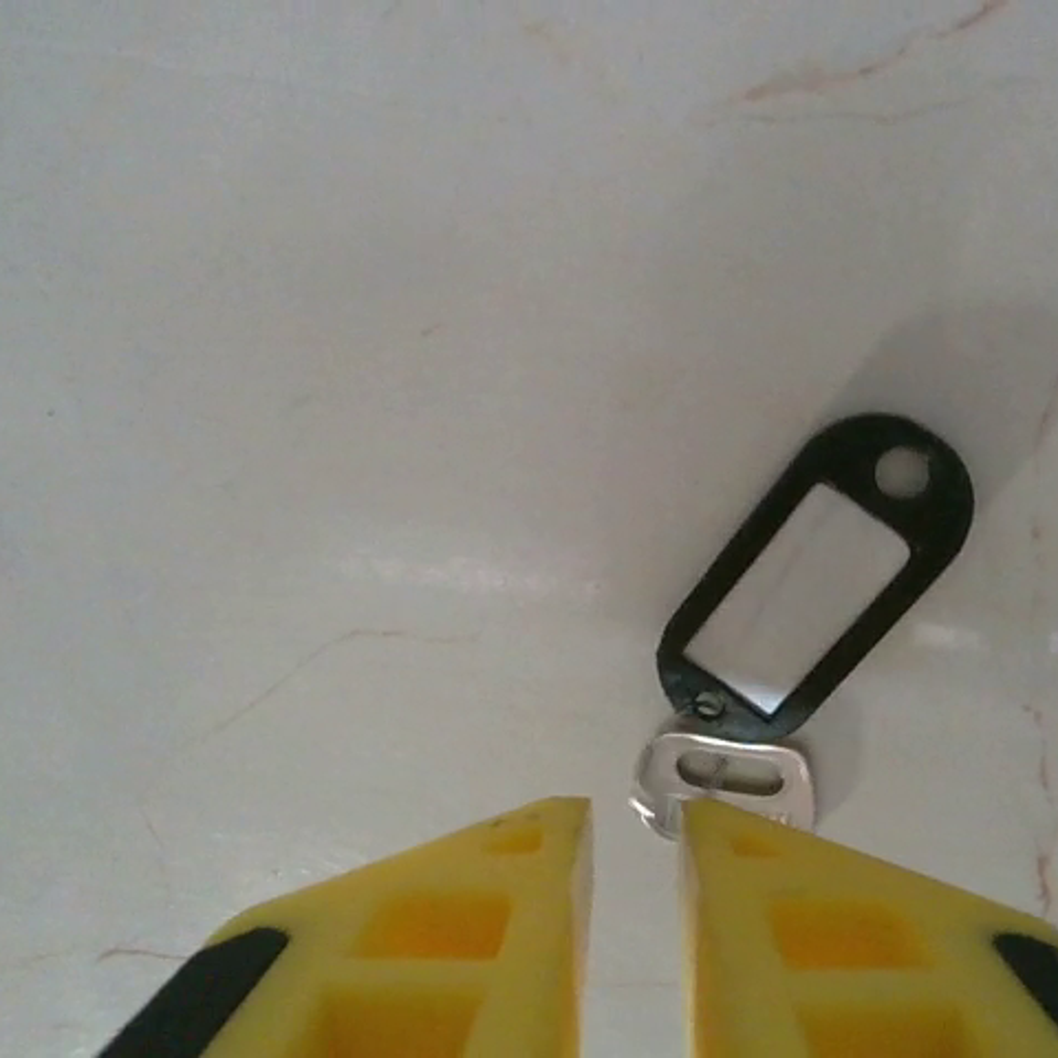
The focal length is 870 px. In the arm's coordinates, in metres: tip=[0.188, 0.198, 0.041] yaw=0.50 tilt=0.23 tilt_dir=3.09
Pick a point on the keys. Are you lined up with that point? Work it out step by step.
Keys: pixel (805, 585)
Going straight down, the gripper lands at: (674, 709)
Offset right in the picture ≈ 0.016 m
Offset up in the picture ≈ 0.020 m
Picture right, in the arm's axes = (cos(yaw), sin(yaw)) = (cos(0.50), sin(0.50)) = (0.878, 0.479)
Picture up, in the arm's axes = (-sin(yaw), cos(yaw)) = (-0.479, 0.878)
Move = offset right × picture right + offset up × picture up = 0.016 × (0.878, 0.479) + 0.020 × (-0.479, 0.878) = (0.004, 0.025) m
Target = tip + move = (0.188, 0.198) + (0.004, 0.025) = (0.192, 0.223) m
Distance to move = √(0.004² + 0.025²) = 0.025 m
Lined up (within 0.02 m)? 0.025 ≥ 0.02, so no
